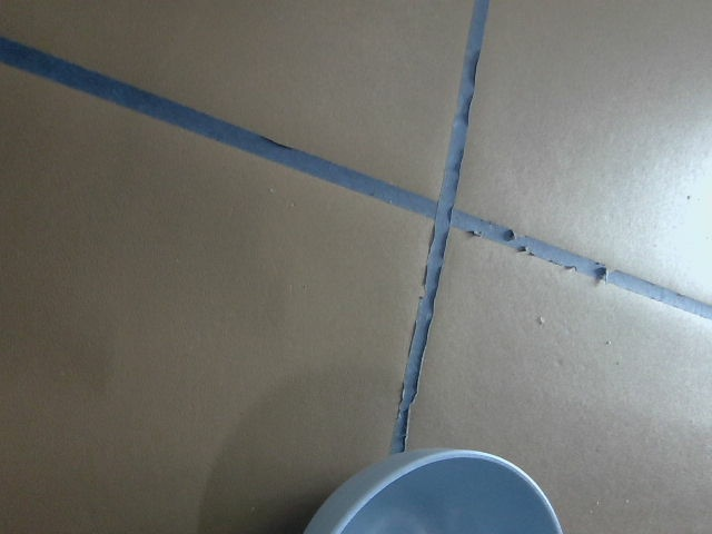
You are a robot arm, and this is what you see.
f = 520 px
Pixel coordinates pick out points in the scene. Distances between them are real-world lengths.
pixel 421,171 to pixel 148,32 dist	0.145 meters
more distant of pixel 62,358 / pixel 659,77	Pixel 659,77
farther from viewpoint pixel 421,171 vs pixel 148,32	Pixel 421,171
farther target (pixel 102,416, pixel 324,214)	Pixel 324,214
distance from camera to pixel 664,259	0.361 meters
